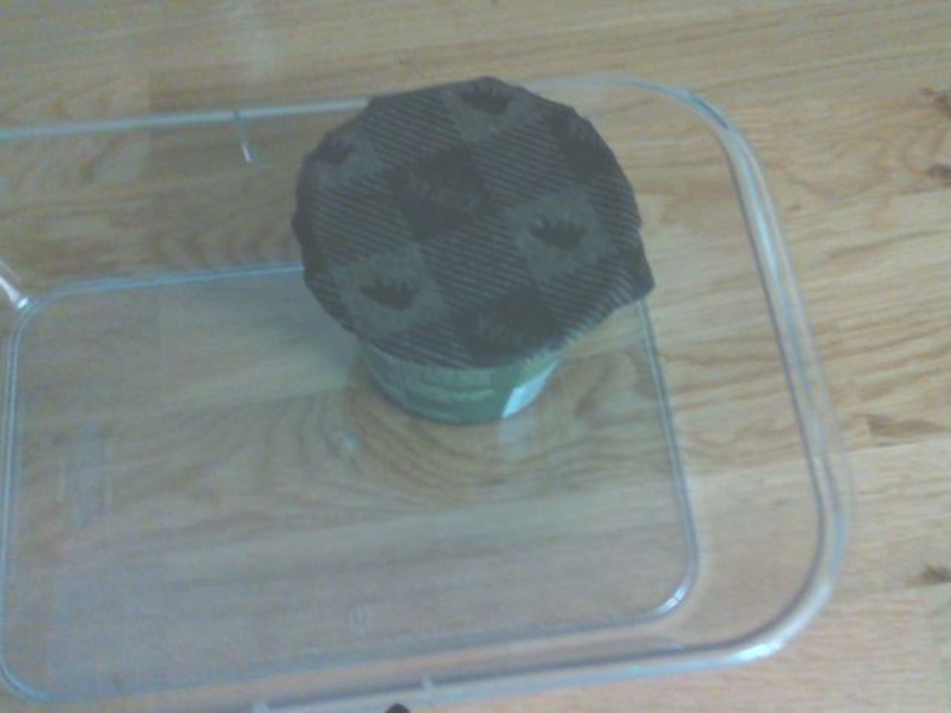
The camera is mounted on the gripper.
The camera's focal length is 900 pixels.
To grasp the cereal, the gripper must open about 9.2 cm.
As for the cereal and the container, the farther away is the container.
